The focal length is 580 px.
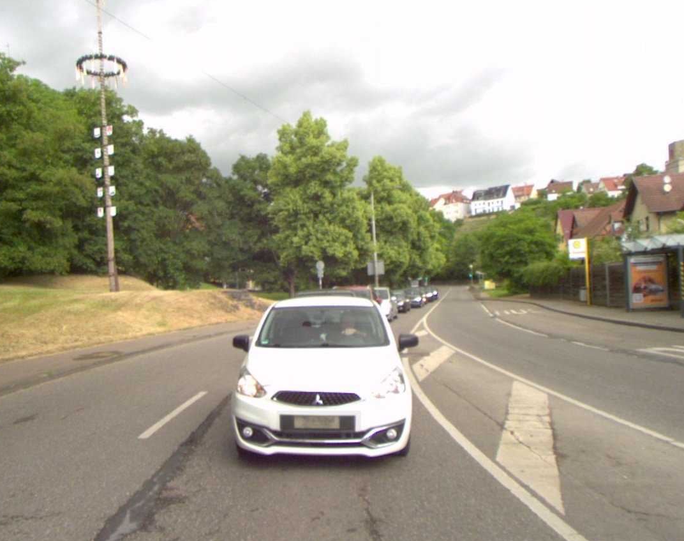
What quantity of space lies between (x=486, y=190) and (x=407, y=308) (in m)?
9.82

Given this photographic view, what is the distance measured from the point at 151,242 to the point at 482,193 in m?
26.5

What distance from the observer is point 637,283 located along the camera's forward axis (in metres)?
24.1

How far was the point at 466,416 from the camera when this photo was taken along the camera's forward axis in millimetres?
7594

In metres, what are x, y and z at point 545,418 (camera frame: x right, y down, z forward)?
(2.50, 1.88, 7.62)

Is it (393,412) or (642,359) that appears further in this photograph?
(642,359)

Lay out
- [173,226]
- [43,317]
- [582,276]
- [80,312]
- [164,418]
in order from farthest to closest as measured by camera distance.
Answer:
[173,226]
[582,276]
[80,312]
[43,317]
[164,418]

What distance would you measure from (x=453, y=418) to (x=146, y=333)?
14632mm

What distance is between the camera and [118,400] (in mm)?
8850

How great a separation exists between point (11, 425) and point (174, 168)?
54634 mm

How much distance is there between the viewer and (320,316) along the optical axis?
643 cm

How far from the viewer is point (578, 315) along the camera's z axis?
25.9 metres

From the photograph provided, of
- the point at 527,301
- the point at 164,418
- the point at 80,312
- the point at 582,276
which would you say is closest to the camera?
the point at 164,418

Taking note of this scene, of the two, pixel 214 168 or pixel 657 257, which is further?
pixel 214 168

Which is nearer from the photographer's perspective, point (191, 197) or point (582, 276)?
point (582, 276)

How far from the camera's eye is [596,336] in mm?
17969

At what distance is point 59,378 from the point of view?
411 inches

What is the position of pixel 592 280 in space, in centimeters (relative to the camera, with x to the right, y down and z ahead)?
(1260, 58, 3194)

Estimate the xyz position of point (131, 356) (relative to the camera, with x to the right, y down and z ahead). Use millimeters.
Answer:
(-5316, 2134, 13864)

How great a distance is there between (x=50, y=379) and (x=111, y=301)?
55.2 ft

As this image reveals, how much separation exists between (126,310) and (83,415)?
56.4 feet

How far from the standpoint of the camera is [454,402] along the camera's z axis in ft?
28.2

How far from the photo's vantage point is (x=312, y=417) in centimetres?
468
